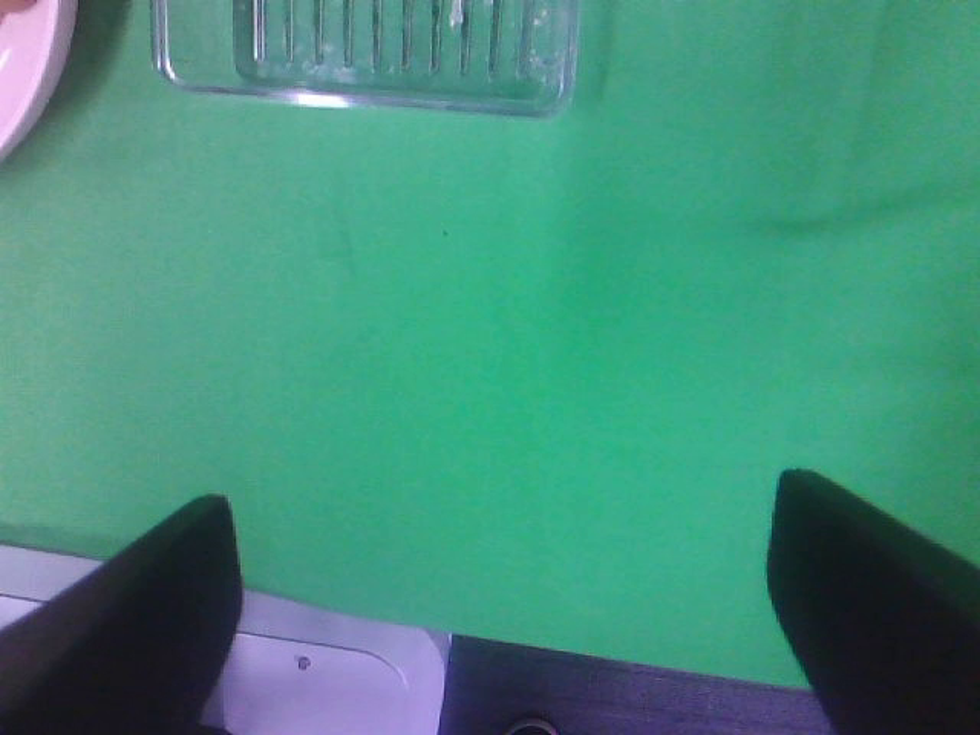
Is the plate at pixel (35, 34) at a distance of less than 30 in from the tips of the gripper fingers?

Yes.

